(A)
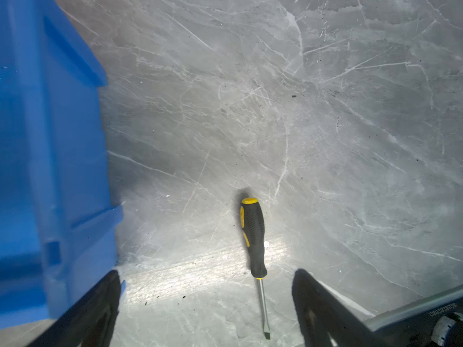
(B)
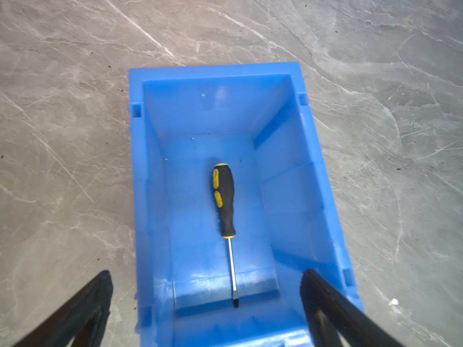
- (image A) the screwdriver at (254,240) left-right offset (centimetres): 5 to the right
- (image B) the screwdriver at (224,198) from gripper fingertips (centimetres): 14
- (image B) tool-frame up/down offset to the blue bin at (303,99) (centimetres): 6 up
